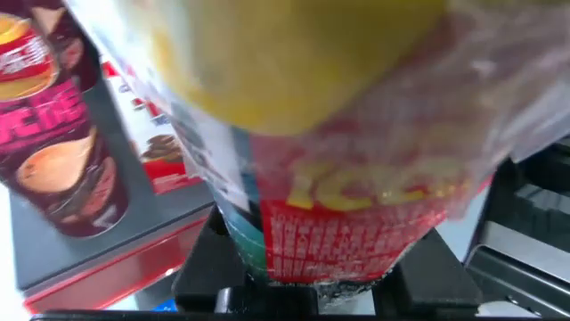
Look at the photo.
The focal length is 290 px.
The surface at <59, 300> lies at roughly 22 centimeters from the camera.
